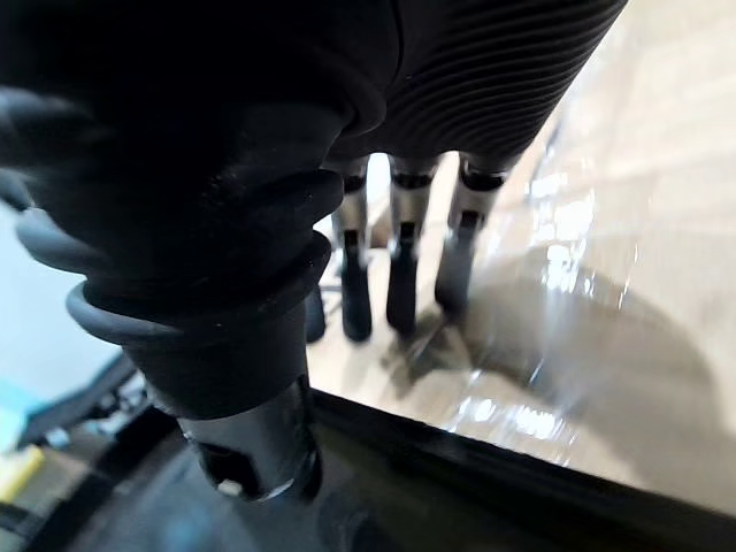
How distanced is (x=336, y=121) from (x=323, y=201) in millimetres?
14

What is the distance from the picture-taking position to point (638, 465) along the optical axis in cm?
8.8

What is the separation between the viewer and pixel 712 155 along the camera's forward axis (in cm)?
12.3

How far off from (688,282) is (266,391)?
0.127m

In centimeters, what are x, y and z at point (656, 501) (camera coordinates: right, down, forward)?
(7.0, 5.1, 8.1)

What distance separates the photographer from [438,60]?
0.062 m

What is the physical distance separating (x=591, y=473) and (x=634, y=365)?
0.035m

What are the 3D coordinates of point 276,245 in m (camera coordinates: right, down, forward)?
(-0.014, -0.008, 0.058)

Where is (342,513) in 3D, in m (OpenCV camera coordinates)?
(-0.007, 0.083, 0.129)

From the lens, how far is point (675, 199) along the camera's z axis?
12.4 cm

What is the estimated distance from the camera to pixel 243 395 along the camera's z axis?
0.235 feet

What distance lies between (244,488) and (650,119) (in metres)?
0.212

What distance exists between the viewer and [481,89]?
6.9 centimetres

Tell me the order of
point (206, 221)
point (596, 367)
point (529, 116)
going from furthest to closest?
point (596, 367) → point (529, 116) → point (206, 221)

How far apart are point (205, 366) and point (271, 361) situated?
1.3 centimetres

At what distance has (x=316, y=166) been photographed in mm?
62

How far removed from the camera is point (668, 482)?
0.082 m

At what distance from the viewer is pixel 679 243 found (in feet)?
0.374

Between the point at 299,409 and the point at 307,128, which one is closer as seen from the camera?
the point at 307,128

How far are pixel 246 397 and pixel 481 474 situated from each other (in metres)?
0.076

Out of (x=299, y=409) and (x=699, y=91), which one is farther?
(x=699, y=91)

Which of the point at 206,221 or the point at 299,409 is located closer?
the point at 206,221

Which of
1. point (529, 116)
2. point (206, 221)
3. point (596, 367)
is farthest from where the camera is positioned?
point (596, 367)
